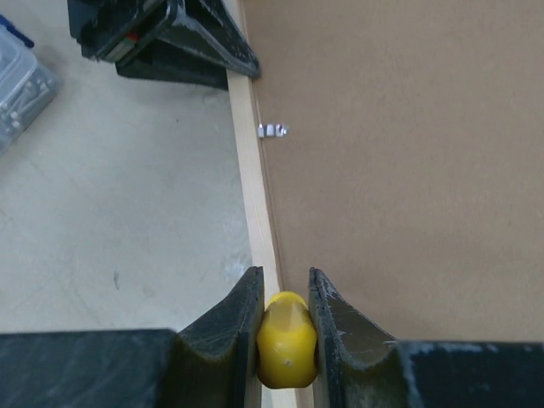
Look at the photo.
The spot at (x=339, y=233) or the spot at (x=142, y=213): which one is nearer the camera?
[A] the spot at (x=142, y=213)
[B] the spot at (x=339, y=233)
B
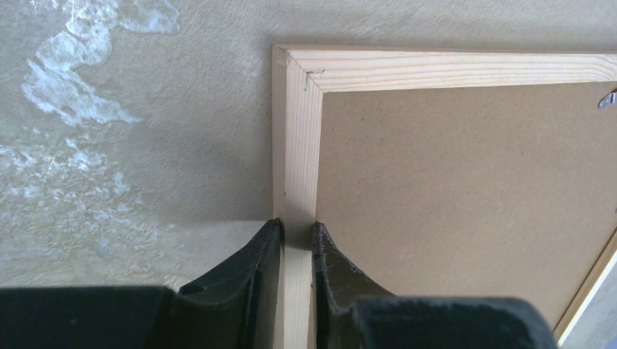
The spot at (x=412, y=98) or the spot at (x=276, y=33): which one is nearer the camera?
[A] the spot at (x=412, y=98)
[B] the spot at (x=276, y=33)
B
